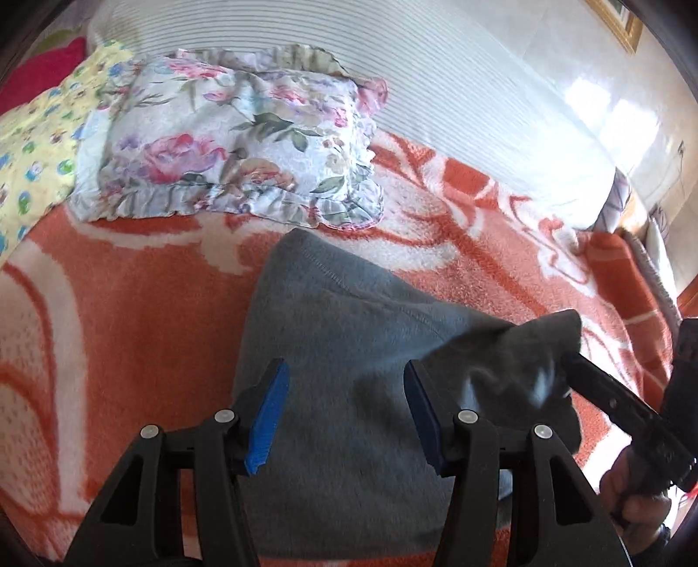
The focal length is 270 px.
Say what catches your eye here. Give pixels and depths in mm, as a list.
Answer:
- floral pillow (236,144): 274 mm
- orange-and-white blanket (131,340): 179 mm
- grey pants (349,349): 181 mm

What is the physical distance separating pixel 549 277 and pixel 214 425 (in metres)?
0.555

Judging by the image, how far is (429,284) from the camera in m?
0.322

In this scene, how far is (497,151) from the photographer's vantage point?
17.54 inches

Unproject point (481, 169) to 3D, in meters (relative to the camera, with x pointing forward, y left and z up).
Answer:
(0.476, -0.290, 0.266)

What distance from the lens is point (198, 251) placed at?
0.247 metres

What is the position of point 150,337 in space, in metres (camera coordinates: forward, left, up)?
(0.188, 0.170, -0.037)

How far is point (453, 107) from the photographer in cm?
38.0

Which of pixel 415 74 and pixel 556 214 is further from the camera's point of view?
pixel 556 214

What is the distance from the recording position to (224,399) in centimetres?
18.3

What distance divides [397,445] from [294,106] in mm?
391

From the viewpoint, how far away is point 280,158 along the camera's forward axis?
11.21 inches

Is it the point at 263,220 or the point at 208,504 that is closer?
the point at 208,504

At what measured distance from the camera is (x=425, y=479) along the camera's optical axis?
144 millimetres

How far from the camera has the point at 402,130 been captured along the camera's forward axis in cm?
42.1

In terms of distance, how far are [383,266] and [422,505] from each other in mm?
248

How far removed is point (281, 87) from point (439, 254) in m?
0.331
